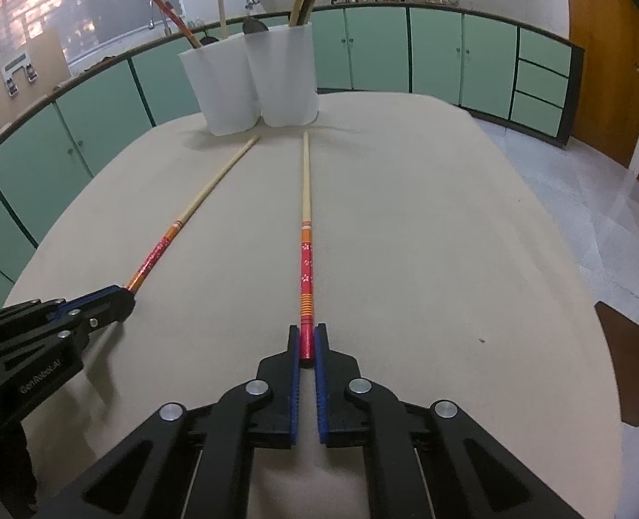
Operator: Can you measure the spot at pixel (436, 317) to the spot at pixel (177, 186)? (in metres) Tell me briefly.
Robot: About 0.249 m, straight-line.
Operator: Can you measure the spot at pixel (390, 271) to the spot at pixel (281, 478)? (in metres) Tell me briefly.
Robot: About 0.115 m, straight-line.
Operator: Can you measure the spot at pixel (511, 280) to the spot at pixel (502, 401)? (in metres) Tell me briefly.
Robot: About 0.071 m, straight-line.
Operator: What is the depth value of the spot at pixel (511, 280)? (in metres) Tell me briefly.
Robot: Around 0.132 m.
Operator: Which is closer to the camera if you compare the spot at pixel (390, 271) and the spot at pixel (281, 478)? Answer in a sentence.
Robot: The spot at pixel (281, 478) is nearer the lens.
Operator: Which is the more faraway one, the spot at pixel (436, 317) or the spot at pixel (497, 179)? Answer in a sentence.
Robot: I'd go with the spot at pixel (497, 179).
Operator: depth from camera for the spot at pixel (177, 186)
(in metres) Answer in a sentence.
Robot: The camera is 0.242 m from the spot at pixel (177, 186).
